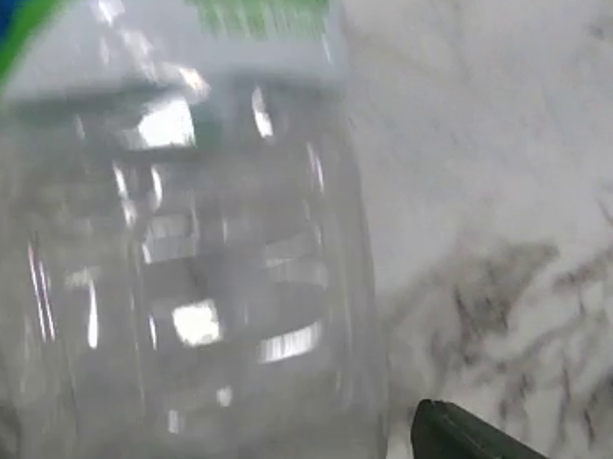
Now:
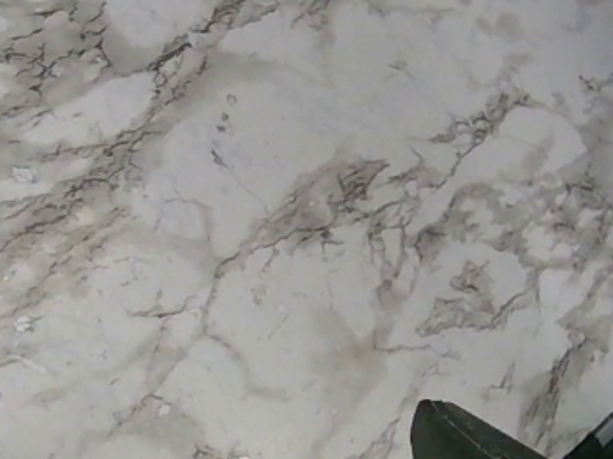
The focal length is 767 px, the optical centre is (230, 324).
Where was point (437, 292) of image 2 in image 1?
out of view
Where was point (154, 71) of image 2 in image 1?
hidden
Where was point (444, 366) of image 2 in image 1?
out of view
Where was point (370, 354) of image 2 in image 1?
out of view
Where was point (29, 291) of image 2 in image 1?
out of view
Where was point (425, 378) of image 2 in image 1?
out of view
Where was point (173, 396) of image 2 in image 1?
out of view
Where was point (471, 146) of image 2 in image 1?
out of view
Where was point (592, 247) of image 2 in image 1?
out of view
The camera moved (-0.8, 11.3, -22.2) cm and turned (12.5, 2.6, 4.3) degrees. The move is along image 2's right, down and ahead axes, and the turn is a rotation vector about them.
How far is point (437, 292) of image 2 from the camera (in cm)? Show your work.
Same point in image 1: out of view, so can't triangulate
Estimated depth ≈ 44.0 cm
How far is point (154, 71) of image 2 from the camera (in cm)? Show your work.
Same point in image 1: hidden, so can't triangulate
Estimated depth ≈ 38.3 cm
